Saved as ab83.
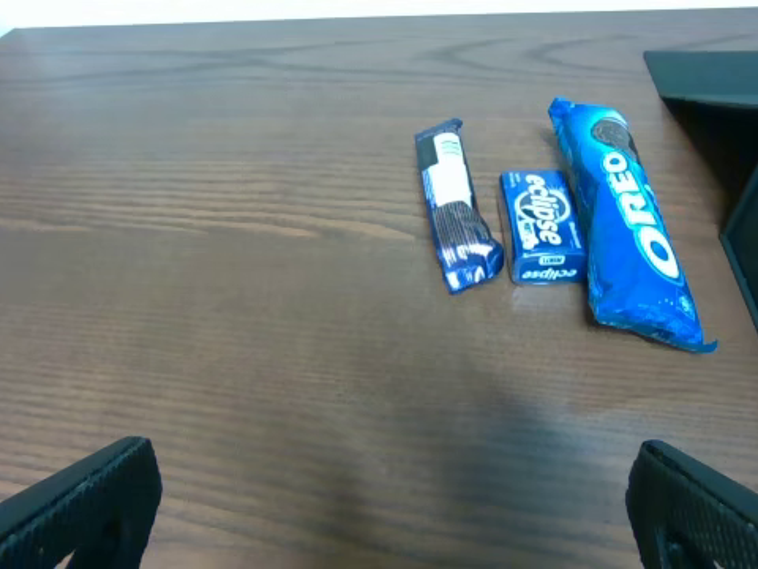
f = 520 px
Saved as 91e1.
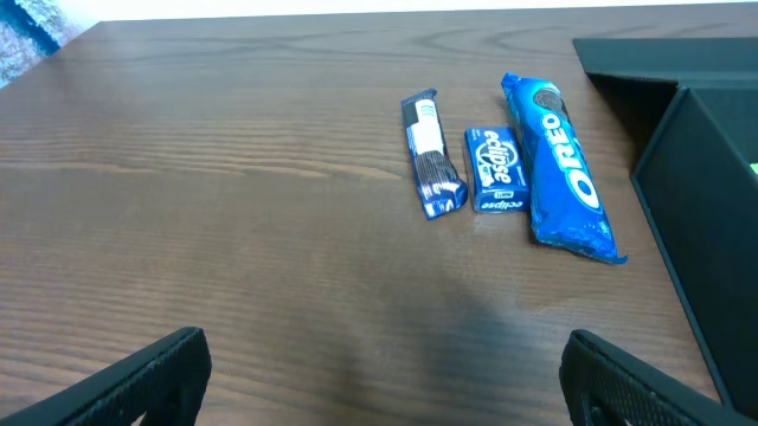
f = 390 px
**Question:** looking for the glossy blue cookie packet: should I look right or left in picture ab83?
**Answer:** Right

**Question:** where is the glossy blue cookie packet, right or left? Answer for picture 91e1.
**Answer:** Right

